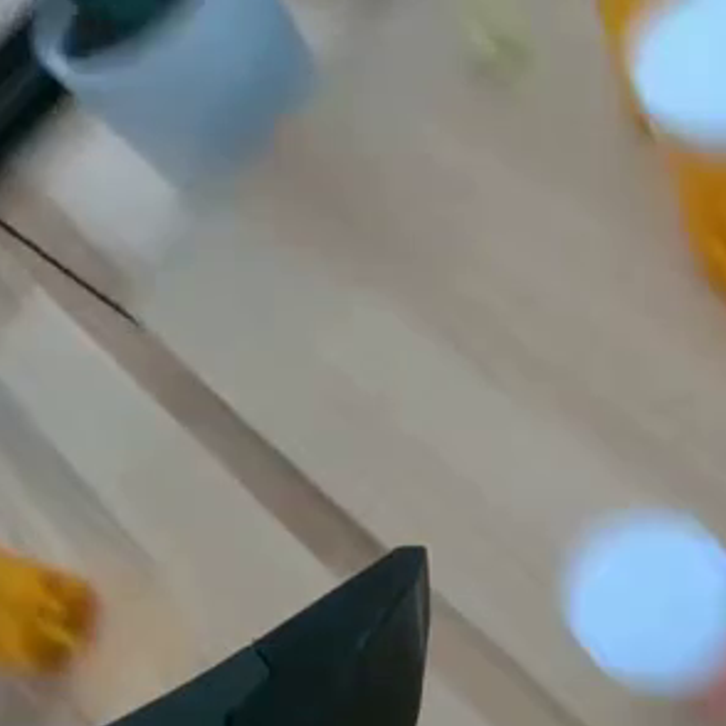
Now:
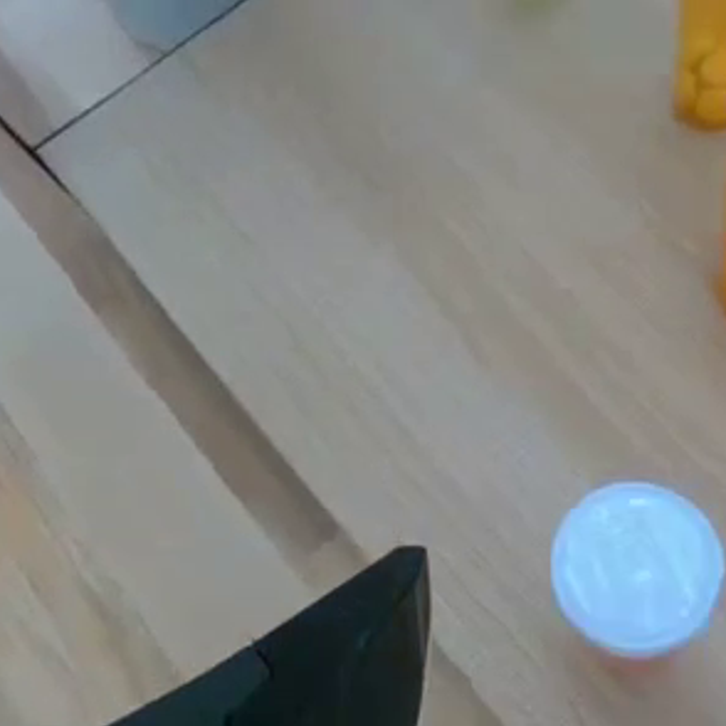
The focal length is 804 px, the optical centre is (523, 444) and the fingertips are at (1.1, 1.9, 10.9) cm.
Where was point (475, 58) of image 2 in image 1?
[457, 130]
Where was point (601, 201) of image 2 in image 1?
[591, 224]
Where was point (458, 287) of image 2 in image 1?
[474, 331]
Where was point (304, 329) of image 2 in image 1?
[346, 397]
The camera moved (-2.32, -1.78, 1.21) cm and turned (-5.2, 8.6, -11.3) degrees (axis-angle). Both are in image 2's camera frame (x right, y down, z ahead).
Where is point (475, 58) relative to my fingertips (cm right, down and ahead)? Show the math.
Match in image 1: (457, 130)
Lens distortion: small
Without the rotation = (457, 130) rotated by (5.2, -8.6, 11.3) degrees = (403, 16)
Disparity in x = 403 − 475 = -72 px
Pixels from centre = 403 − 523 = -120 px
Depth = (focal length × move right − pixels from centre × move ahead) ÷ disparity = (804 × (-2.32) − (-120) × 1.21) ÷ (-72) = (-1865.28 − (-145.2)) ÷ (-72) = -1720.08 ÷ (-72) = 23.9 cm
Right of the camera = (x − centre x) × depth ÷ focal length = (475 − 523) × 23.9 ÷ 804 = -1.4 cm
Down from the camera = (y − centre y) × depth ÷ focal length = (58 − 444) × 23.9 ÷ 804 = -11.5 cm
Offset = (right, down, depth) − fingertips = (-1.4, -11.5, 23.9) − (1.1, 1.9, 10.9) = (-2.5, -13.4, 13.0) cm
Between the fingers? no
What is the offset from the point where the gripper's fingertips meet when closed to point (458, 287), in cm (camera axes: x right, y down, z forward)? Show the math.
Match in image 1: (474, 331)
Lens distortion: small
Without the rotation = (474, 331) rotated by (5.2, -8.6, 11.3) degrees = (381, 233)
Disparity in x = 381 − 458 = -77 px
Pixels from centre = 381 − 523 = -142 px
Depth = (focal length × move right − pixels from centre × move ahead) ÷ disparity = (804 × (-2.32) − (-142) × 1.21) ÷ (-77) = (-1865.28 − (-171.82)) ÷ (-77) = -1693.46 ÷ (-77) = 22.0 cm
Right of the camera = (x − centre x) × depth ÷ focal length = (458 − 523) × 22.0 ÷ 804 = -1.8 cm
Down from the camera = (y − centre y) × depth ÷ focal length = (287 − 444) × 22.0 ÷ 804 = -4.3 cm
Offset = (right, down, depth) − fingertips = (-1.8, -4.3, 22.0) − (1.1, 1.9, 10.9) = (-2.9, -6.2, 11.1) cm
Between the fingers? no
